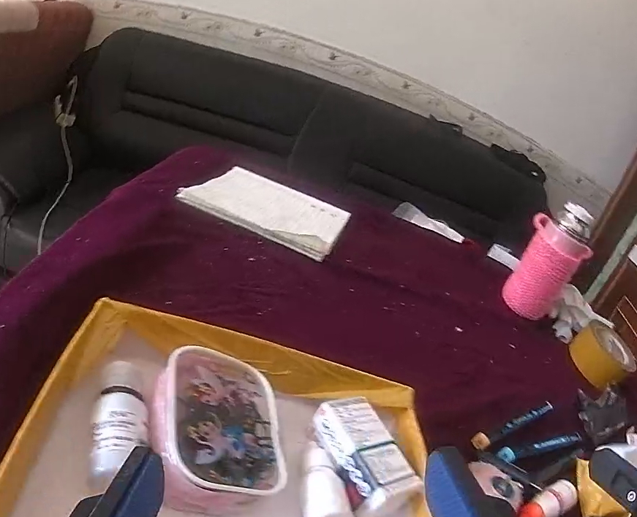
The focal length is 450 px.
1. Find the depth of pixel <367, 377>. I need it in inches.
Roughly 11.6in
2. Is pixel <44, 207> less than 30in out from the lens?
No
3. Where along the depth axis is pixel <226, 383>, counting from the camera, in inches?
Roughly 9.8in
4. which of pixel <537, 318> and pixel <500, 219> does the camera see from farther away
Pixel <500, 219>
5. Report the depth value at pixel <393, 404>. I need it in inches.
Roughly 11.1in
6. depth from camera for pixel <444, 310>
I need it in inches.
Roughly 20.5in
